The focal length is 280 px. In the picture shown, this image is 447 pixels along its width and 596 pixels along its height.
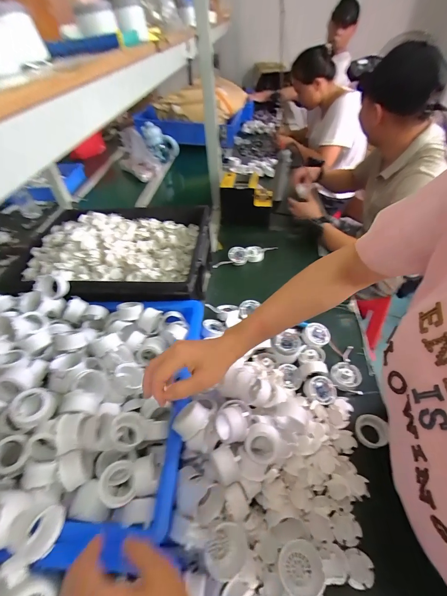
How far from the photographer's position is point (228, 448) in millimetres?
419

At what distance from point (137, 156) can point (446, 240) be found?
1.398 m

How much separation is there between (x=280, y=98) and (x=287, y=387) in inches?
85.41

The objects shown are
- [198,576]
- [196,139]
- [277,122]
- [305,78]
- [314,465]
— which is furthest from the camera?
[277,122]

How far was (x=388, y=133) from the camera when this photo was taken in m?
0.823

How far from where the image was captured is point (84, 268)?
2.274 ft

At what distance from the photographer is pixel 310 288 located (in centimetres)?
38.9

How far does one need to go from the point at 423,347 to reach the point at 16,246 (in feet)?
3.953

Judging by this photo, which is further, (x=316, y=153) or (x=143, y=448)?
(x=316, y=153)

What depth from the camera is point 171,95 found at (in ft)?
4.925

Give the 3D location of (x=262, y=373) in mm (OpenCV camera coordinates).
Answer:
(77, 151, 556)

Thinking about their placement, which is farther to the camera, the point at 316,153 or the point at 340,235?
the point at 316,153

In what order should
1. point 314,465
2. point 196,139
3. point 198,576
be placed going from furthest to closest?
point 196,139
point 314,465
point 198,576

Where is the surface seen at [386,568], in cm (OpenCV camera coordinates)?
(27.1, 44.9, 46.6)

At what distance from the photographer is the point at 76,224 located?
2.436ft

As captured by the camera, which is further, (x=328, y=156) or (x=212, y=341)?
(x=328, y=156)

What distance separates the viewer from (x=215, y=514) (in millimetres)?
420

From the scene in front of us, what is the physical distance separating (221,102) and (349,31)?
0.999 meters

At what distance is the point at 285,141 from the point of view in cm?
147.6

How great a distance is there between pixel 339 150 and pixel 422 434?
143.8 centimetres

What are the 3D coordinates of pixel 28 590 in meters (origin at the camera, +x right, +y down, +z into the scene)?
(-0.222, 0.333, 0.319)

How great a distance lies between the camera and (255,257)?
88.5 cm

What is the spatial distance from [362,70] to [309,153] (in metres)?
0.465
